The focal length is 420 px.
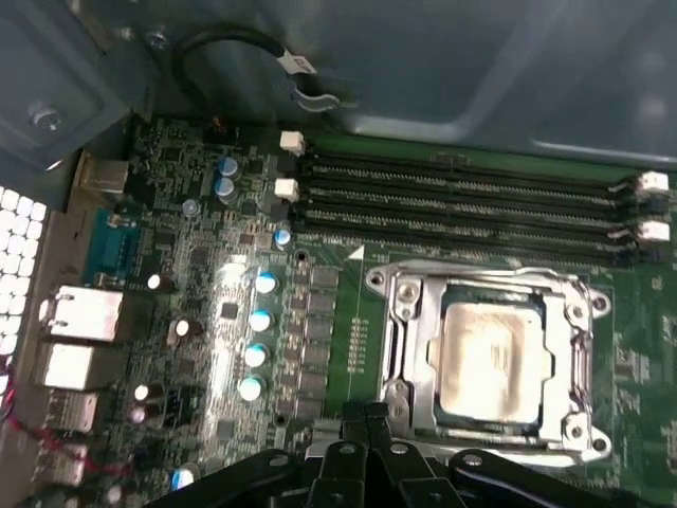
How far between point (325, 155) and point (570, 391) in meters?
0.14

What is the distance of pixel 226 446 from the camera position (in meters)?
0.16

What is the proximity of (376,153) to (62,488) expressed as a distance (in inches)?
6.95

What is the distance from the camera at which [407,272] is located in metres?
0.17

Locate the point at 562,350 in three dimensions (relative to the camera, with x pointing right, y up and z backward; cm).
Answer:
(8.9, -3.6, -16.5)

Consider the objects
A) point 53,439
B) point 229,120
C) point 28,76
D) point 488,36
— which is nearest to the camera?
point 28,76

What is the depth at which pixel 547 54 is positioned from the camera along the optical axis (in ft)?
0.41

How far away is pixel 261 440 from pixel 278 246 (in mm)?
78

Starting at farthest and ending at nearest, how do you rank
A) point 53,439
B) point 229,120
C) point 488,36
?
point 229,120 → point 53,439 → point 488,36

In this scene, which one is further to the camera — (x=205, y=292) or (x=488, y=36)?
(x=205, y=292)

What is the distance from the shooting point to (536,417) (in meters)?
0.16

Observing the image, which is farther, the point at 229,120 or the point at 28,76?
the point at 229,120

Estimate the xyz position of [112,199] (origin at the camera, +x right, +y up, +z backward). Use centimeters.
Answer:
(-8.8, 2.3, -16.5)

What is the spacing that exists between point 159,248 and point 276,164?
6.1 cm

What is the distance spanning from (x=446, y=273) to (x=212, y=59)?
119mm

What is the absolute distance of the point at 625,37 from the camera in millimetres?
116

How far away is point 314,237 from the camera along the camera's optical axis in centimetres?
17.8

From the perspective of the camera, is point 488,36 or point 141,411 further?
point 141,411

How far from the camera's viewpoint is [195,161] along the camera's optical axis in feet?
0.60

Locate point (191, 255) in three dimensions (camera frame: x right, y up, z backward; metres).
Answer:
(-0.060, 0.001, -0.176)

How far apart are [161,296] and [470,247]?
0.13 m

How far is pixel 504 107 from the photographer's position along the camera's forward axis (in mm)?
157

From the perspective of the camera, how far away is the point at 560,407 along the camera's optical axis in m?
0.16
